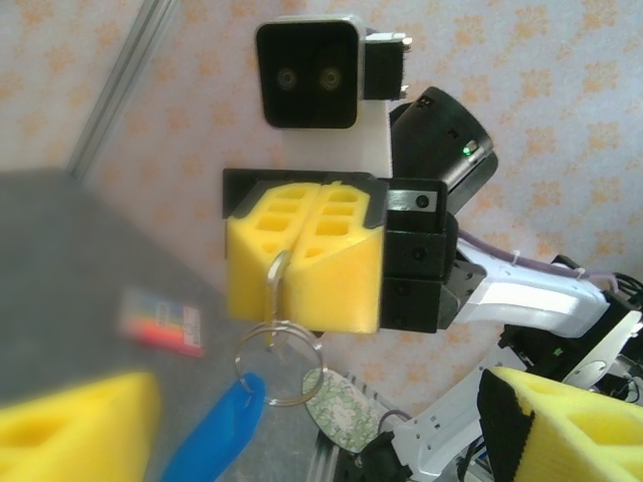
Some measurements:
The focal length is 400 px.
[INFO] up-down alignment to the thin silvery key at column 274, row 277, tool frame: Up 21 mm.
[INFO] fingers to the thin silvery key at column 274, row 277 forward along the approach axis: 15 mm.
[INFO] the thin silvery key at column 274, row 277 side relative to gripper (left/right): Left.
